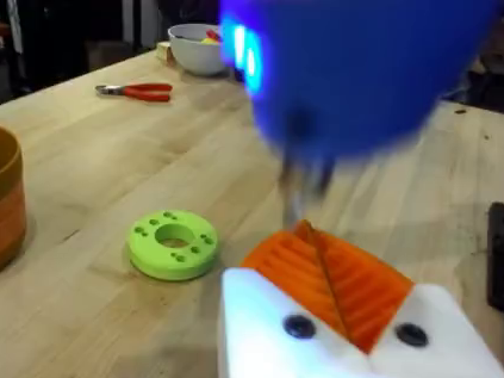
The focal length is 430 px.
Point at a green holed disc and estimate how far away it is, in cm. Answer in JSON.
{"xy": [173, 242], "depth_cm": 43.8}
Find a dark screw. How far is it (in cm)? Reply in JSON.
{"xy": [297, 323], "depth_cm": 11.4}
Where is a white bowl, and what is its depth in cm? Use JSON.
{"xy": [197, 55], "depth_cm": 82.6}
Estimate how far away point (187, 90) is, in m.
0.804
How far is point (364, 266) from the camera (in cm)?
13.5
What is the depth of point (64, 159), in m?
0.567
